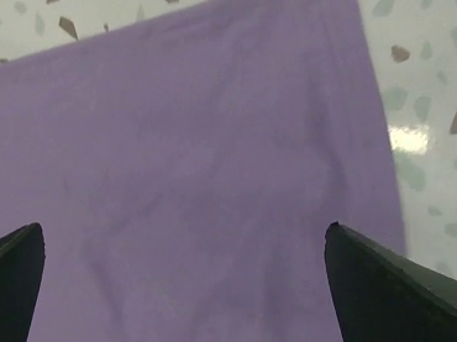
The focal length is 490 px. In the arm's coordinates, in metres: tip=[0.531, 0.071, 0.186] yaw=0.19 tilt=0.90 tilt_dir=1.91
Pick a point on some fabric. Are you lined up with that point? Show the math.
Fabric: at (184, 150)
Spot straight below the gripper: (234, 207)
Offset right in the picture ≈ -0.031 m
Offset up in the picture ≈ 0.036 m
Picture right, in the arm's axes = (cos(yaw), sin(yaw)) = (cos(0.19), sin(0.19)) = (0.982, 0.189)
Picture up, in the arm's axes = (-sin(yaw), cos(yaw)) = (-0.189, 0.982)
Move = offset right * picture right + offset up * picture up = -0.031 * (0.982, 0.189) + 0.036 * (-0.189, 0.982) = (-0.037, 0.029) m
Goal = tip + move = (0.531, 0.071) + (-0.037, 0.029) = (0.494, 0.100) m
Length of the move = sqrt((-0.037)^2 + 0.029^2) = 0.047 m
Lined up (within 0.02 m)? 0.047 >= 0.02, so no
